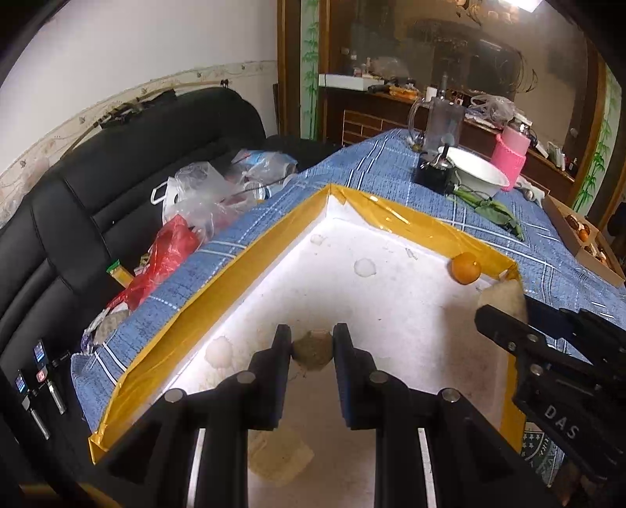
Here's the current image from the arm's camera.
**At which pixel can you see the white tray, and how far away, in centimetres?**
(395, 313), 19 centimeters

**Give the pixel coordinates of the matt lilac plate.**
This photo doesn't show any matt lilac plate.

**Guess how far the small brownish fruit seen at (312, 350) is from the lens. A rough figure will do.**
Around 11 centimeters.

